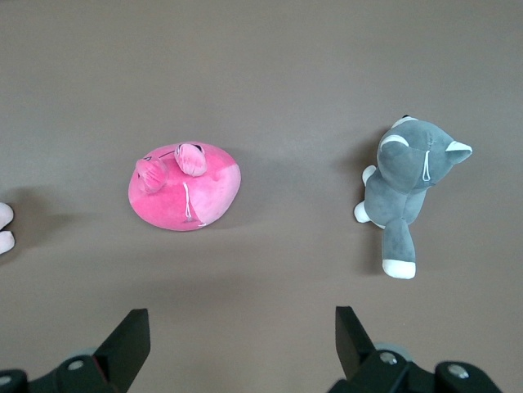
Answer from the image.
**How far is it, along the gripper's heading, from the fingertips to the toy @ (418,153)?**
31.4 centimeters

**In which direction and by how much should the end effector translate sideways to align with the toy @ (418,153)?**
Right 24.4 centimeters

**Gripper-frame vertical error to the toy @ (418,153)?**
Up 9.0 centimeters

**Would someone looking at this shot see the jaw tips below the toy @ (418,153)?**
Yes

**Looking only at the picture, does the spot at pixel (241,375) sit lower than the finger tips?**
Yes

